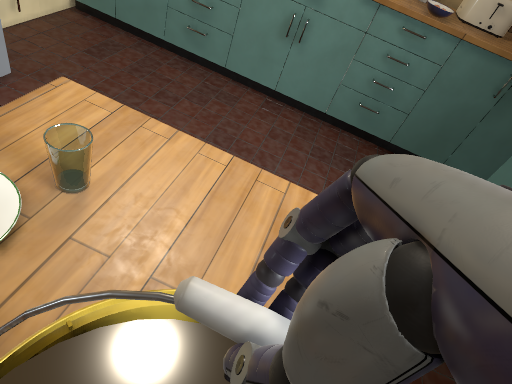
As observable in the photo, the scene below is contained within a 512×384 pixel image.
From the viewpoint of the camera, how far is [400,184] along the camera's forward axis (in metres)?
0.098

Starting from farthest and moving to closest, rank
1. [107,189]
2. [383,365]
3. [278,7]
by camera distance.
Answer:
[278,7], [107,189], [383,365]

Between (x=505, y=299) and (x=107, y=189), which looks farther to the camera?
(x=107, y=189)

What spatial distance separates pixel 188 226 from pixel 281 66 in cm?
202.0

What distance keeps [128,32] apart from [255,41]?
1.068 meters

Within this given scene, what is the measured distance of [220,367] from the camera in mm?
251

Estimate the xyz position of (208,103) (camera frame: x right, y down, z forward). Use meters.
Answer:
(-0.320, -0.595, 2.386)

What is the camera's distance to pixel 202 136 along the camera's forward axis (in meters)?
2.119

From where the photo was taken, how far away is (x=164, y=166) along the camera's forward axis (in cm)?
76.6

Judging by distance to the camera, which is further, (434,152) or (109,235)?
(434,152)

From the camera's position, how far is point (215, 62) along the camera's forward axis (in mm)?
2580

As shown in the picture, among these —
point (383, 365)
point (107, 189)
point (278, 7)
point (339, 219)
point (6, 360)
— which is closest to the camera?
point (383, 365)

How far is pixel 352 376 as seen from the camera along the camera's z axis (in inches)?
3.28

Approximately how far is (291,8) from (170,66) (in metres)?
0.950

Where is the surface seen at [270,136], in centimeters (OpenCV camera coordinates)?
(9.5, -36.4, 232.8)

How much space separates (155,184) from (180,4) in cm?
212.2

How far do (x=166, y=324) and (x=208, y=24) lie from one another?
2.520 metres

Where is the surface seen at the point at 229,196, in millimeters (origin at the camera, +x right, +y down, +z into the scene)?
(-57, 10, 760)

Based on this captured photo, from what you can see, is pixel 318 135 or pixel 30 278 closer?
pixel 30 278

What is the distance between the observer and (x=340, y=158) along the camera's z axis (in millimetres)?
2389

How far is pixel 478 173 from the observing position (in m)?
2.456

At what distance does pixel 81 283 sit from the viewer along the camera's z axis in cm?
54.1

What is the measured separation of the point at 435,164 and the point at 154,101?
229.8 centimetres
